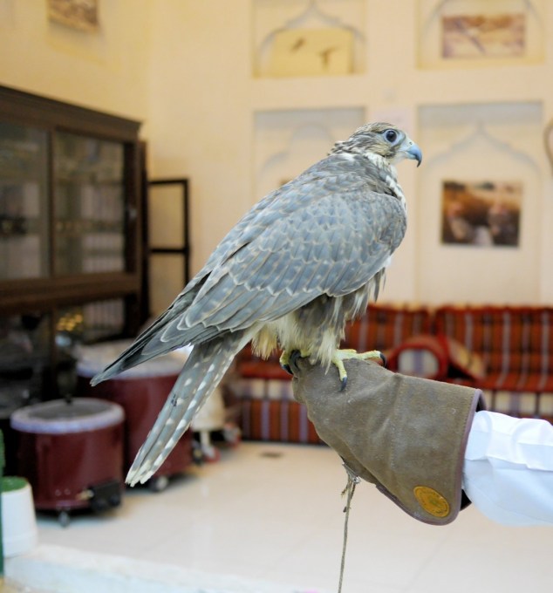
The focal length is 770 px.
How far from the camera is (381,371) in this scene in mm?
1485

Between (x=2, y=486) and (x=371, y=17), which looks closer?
(x=2, y=486)

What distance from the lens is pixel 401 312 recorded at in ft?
17.0

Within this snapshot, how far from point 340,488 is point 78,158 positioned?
246 cm

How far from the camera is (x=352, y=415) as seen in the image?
54.7 inches

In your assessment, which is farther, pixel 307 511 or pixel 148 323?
pixel 148 323

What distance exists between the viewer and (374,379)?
1.46m

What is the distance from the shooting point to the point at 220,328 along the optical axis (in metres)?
1.63

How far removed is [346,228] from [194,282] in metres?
0.37

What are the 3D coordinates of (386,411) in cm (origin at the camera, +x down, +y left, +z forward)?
(20, -19, 133)

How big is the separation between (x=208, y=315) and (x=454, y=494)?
25.9 inches

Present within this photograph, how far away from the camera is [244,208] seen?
19.3 ft

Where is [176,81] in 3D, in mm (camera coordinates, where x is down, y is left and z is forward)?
(-1673, 777, 6012)

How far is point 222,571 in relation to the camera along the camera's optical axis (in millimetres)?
3154

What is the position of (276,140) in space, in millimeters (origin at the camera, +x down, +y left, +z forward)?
(-1190, -3, 5902)

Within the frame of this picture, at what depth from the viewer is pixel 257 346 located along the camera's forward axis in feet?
6.20

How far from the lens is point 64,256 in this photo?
179 inches

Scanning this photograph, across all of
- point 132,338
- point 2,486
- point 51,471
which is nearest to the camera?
point 2,486

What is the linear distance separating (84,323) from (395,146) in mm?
3138

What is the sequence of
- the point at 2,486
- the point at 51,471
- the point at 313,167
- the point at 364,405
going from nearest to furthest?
the point at 364,405 → the point at 313,167 → the point at 2,486 → the point at 51,471

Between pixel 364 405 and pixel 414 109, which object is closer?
pixel 364 405

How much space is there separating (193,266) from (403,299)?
1660 mm

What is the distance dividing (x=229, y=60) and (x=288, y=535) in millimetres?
3709
